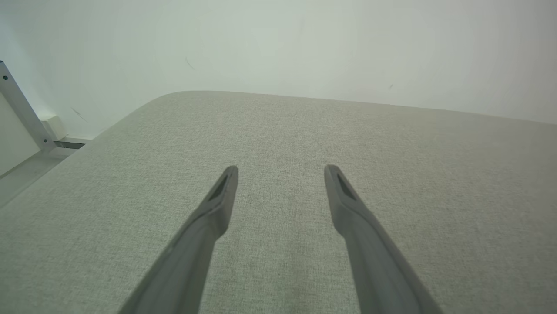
**Quick one: depth of the white wall seen at (278, 43)?**
It's roughly 55.4 centimeters from the lens.

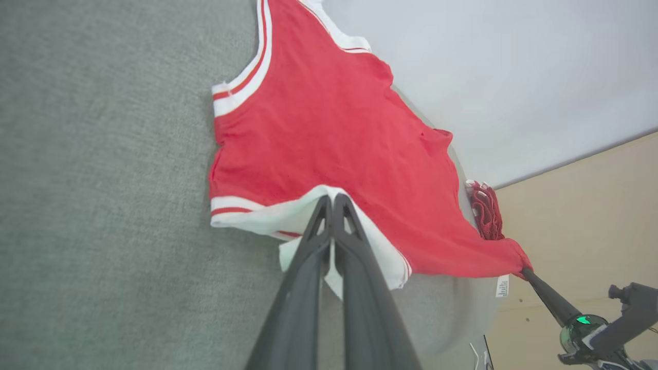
**Quick one: depth of point (210, 129)?**
It's roughly 18.0 centimeters from the lens.

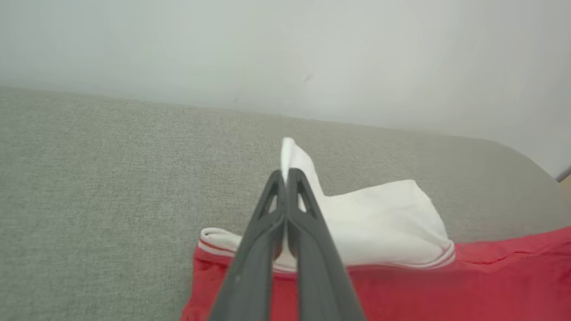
**Quick one: depth of point (549, 14)?**
It's roughly 52.4 centimeters from the lens.

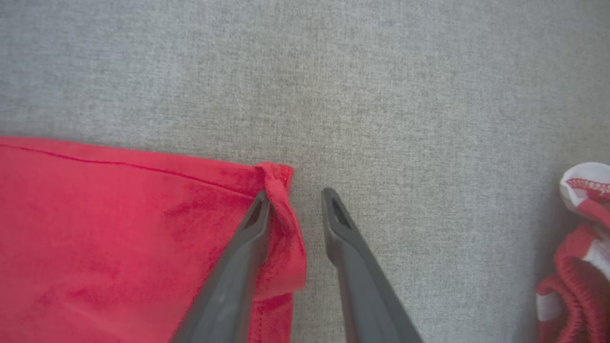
**Quick one: depth of point (426, 146)?**
It's roughly 11.8 centimeters from the lens.

